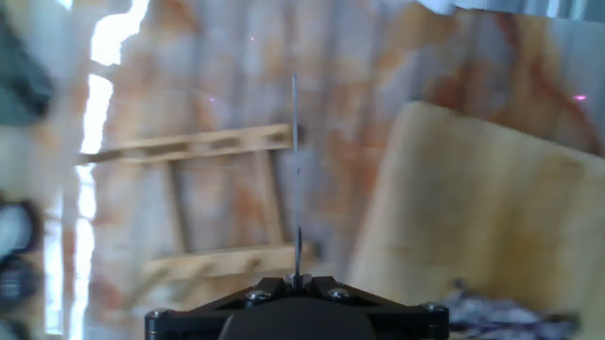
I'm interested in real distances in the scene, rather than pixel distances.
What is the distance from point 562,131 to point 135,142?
0.388 m

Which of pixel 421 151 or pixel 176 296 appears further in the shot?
pixel 176 296

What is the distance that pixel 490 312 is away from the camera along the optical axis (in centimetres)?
37.1

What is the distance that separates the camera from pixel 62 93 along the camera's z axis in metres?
0.404

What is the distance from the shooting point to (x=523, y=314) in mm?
369

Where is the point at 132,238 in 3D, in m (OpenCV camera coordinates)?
(-0.168, 0.070, 0.417)

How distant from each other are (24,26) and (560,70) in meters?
0.486

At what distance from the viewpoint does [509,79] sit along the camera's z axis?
0.377 metres

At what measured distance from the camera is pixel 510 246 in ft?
1.232

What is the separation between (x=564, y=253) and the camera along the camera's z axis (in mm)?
373

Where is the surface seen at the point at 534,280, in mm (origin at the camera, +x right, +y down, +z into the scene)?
(202, 101, 378)

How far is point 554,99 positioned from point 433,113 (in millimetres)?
110

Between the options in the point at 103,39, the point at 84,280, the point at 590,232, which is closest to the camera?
the point at 590,232

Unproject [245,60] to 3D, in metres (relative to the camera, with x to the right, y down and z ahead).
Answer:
(-0.055, -0.096, 0.390)

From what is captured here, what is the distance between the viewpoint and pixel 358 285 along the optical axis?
0.388 m

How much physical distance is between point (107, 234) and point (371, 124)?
0.276 m

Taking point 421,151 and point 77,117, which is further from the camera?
point 77,117

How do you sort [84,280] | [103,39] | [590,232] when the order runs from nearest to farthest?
[590,232] < [103,39] < [84,280]

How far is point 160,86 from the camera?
0.398m

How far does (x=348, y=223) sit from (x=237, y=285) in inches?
4.85

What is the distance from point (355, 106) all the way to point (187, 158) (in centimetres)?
16.2

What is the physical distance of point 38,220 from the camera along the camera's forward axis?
420 mm
